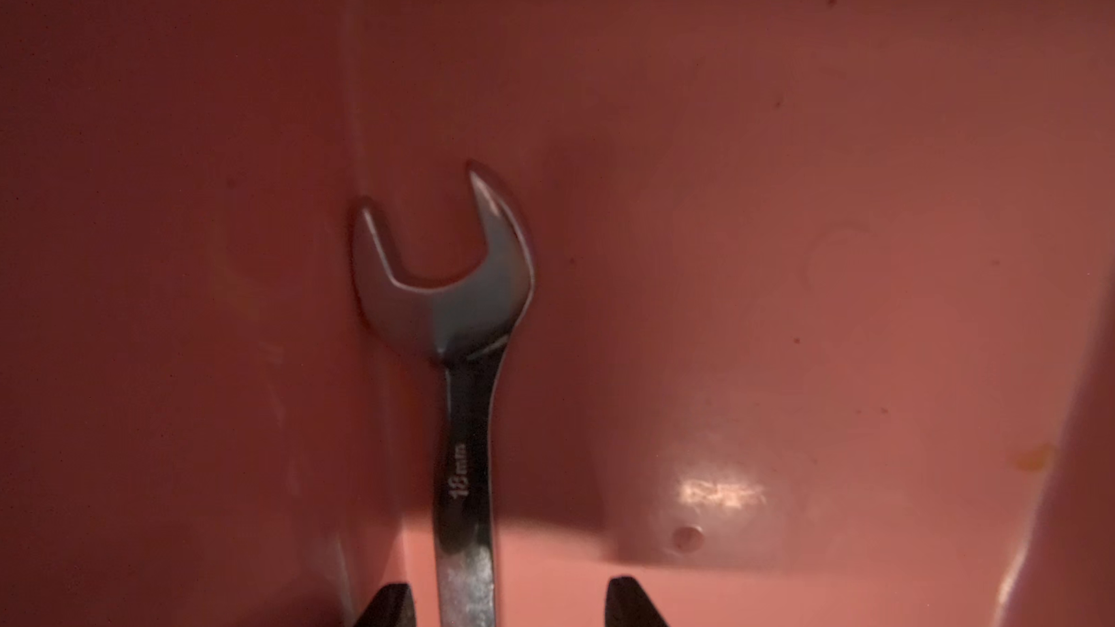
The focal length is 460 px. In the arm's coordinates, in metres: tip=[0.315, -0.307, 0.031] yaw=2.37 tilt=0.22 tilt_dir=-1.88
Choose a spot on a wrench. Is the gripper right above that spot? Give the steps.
Wrench: pixel (465, 449)
Spot straight below the gripper: (521, 515)
Error right in the picture: about -0.013 m
Error up in the picture: about 0.016 m
Picture right, in the arm's axes = (cos(yaw), sin(yaw)) = (cos(2.37), sin(2.37)) = (-0.717, 0.697)
Picture up, in the arm's axes = (-sin(yaw), cos(yaw)) = (-0.697, -0.717)
Move = error right * picture right + error up * picture up = -0.013 * (-0.717, 0.697) + 0.016 * (-0.697, -0.717) = (-0.002, -0.021) m
New position = tip + move = (0.315, -0.307) + (-0.002, -0.021) = (0.313, -0.328) m
Length of the move = sqrt((-0.002)^2 + (-0.021)^2) = 0.021 m
Lined up (within 0.02 m)? 0.021 >= 0.02, so no
